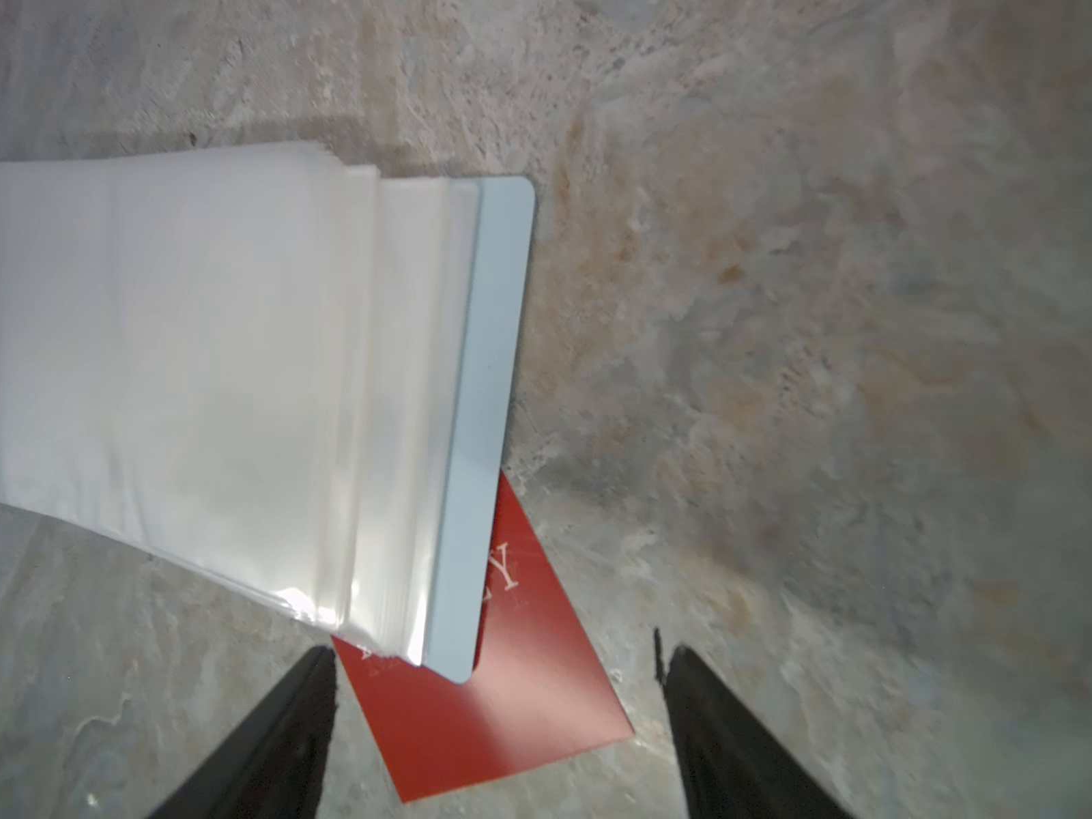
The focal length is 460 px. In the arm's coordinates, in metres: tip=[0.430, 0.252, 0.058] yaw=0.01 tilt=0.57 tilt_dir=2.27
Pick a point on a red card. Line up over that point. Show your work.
Red card: pixel (534, 709)
Where the gripper would land: (570, 586)
Gap right in the picture ≈ -0.011 m
Gap up in the picture ≈ -0.039 m
Picture right, in the arm's axes = (cos(yaw), sin(yaw)) = (cos(0.01), sin(0.01)) = (1.000, 0.010)
Picture up, in the arm's axes = (-sin(yaw), cos(yaw)) = (-0.010, 1.000)
Move = gap right · picture right + gap up · picture up = -0.011 · (1.000, 0.010) + (-0.039) · (-0.010, 1.000) = (-0.011, -0.039) m
New position = tip + move = (0.430, 0.252) + (-0.011, -0.039) = (0.419, 0.213) m
Distance to move = √((-0.011)² + (-0.039)²) = 0.041 m
Lined up already (within 0.02 m)? 0.041 ≥ 0.02, so no
